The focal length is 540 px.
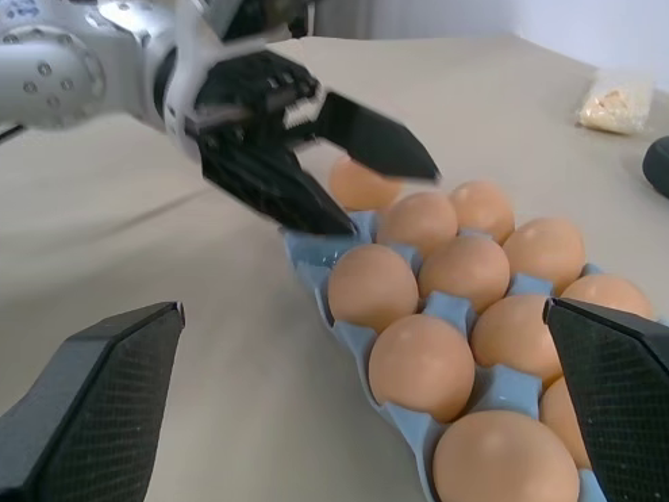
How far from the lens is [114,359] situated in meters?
0.073

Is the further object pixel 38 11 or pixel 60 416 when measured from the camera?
pixel 38 11

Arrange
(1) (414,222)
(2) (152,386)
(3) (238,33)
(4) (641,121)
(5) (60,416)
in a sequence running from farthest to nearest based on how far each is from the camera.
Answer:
(4) (641,121) → (1) (414,222) → (3) (238,33) → (2) (152,386) → (5) (60,416)

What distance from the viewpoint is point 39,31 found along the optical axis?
0.250 meters

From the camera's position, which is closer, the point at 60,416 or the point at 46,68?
the point at 60,416

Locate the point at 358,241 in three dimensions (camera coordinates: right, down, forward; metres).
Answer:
(0.013, -0.005, 0.288)

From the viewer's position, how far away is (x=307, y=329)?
26.6 centimetres

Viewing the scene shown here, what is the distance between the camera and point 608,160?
19.17 inches

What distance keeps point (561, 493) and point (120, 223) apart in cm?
28.2

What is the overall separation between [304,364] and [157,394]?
16.1 centimetres

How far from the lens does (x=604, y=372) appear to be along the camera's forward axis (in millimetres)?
82

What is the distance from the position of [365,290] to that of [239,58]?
0.394 ft

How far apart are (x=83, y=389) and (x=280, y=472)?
147 mm

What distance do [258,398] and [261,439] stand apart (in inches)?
0.82

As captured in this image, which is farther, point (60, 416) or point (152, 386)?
point (152, 386)

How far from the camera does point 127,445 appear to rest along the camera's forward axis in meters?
0.075

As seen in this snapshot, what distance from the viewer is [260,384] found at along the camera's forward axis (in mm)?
233

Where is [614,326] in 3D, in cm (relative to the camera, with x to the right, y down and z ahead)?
(4.3, 1.2, 8.1)

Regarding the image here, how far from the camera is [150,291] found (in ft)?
0.922

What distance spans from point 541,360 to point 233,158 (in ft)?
0.503

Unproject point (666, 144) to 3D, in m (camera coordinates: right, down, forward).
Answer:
(0.270, -0.087, 0.433)

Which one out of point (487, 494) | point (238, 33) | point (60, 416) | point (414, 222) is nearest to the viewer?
point (60, 416)

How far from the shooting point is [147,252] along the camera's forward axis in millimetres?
311
